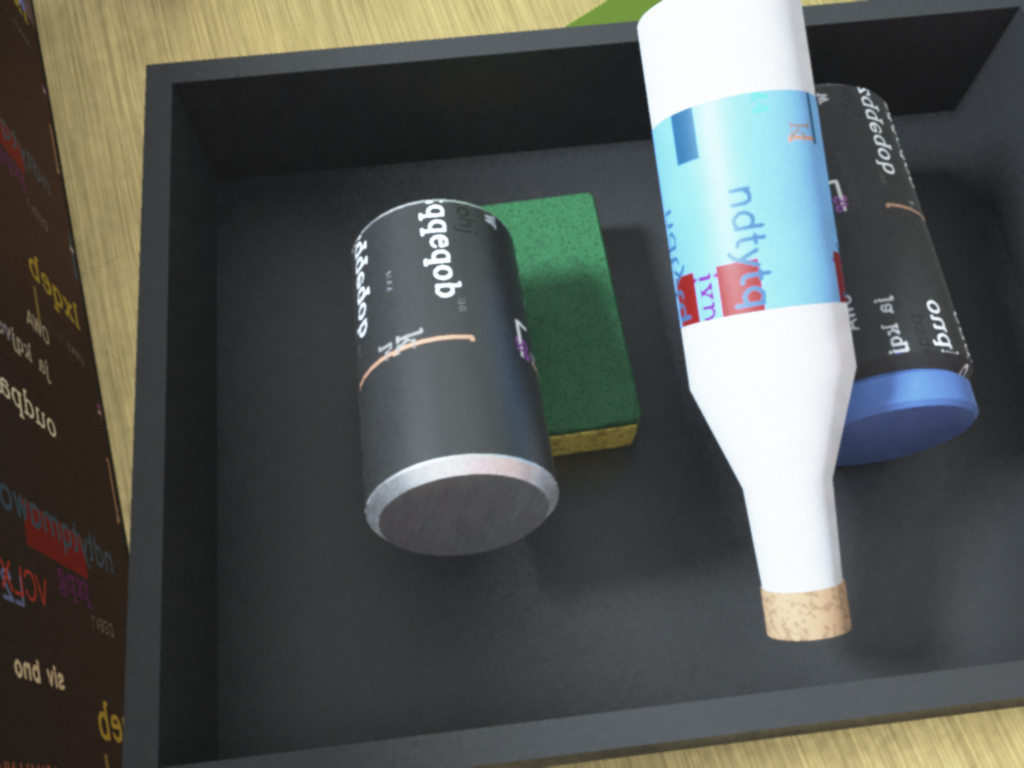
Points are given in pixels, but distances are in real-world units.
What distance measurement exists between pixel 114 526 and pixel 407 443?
515mm

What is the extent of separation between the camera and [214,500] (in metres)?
0.43

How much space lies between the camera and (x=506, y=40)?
1.444ft

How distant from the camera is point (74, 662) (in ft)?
1.96

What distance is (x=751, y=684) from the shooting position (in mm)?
401

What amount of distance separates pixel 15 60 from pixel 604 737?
80.8 centimetres

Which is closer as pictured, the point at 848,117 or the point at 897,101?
the point at 848,117

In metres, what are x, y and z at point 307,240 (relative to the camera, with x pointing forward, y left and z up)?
(0.483, 0.099, 0.069)

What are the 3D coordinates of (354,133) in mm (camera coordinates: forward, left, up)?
(475, 75, 119)

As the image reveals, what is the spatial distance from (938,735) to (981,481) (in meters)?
0.11

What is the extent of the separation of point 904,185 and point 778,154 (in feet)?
0.33

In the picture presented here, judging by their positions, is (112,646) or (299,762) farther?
(112,646)

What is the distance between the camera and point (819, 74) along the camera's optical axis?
1.561 feet

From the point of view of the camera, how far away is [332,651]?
1.331 ft

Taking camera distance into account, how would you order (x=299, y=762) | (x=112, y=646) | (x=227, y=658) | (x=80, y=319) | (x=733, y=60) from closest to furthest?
(x=299, y=762) < (x=733, y=60) < (x=227, y=658) < (x=112, y=646) < (x=80, y=319)

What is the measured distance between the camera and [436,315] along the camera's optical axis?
13.63 inches

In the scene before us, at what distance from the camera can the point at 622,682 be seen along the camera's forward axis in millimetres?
401

